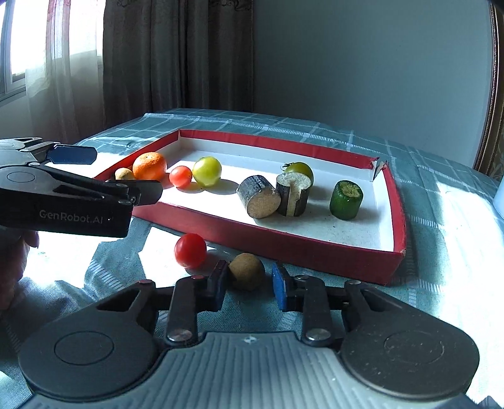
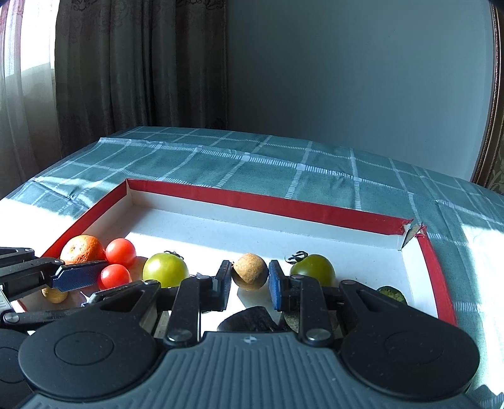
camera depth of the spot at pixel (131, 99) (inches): 28
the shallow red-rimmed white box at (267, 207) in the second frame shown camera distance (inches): 9
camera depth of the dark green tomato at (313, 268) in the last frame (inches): 6
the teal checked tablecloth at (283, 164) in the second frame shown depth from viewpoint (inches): 14
